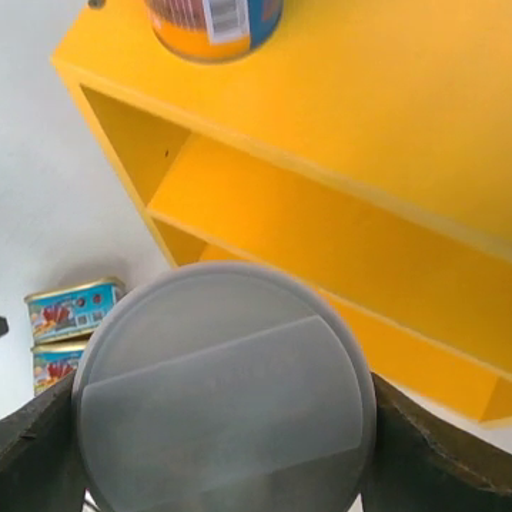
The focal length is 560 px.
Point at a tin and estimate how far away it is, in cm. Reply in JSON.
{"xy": [216, 17], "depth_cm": 23.2}
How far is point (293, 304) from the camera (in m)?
0.115
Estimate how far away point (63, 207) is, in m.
0.640
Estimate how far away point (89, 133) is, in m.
0.662
